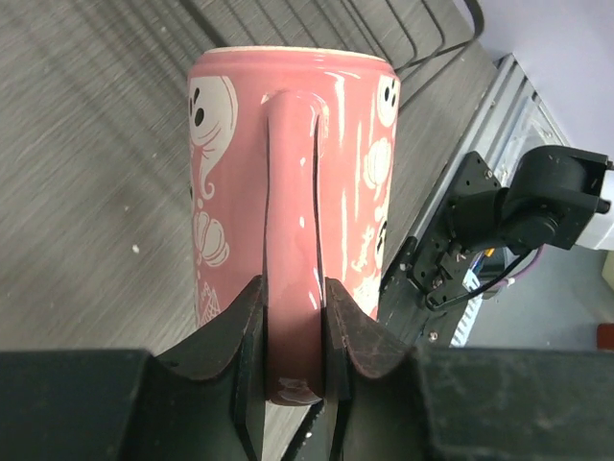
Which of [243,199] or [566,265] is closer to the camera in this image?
[243,199]

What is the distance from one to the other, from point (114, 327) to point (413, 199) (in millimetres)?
318

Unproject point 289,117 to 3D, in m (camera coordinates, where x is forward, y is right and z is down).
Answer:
(0.126, -0.005, -0.034)

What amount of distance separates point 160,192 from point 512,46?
56.2 cm

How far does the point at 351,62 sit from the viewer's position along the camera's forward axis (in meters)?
0.135

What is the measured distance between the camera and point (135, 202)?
29.1cm

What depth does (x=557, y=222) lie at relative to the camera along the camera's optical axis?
0.362 m

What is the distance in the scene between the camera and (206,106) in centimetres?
14.4

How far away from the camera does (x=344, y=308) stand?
10.6cm

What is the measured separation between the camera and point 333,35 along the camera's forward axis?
16.48 inches

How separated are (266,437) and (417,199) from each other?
0.284m

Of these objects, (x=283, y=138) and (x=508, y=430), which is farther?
(x=283, y=138)

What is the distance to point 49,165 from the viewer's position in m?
0.264

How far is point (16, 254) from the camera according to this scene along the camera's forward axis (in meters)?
0.247

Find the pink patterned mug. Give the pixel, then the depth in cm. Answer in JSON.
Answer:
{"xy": [219, 173], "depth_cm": 14.4}

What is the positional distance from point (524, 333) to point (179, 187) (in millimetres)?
461

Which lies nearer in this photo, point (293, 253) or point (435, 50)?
point (293, 253)

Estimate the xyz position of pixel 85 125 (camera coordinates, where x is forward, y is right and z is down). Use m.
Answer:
(0.279, -0.151, -0.072)
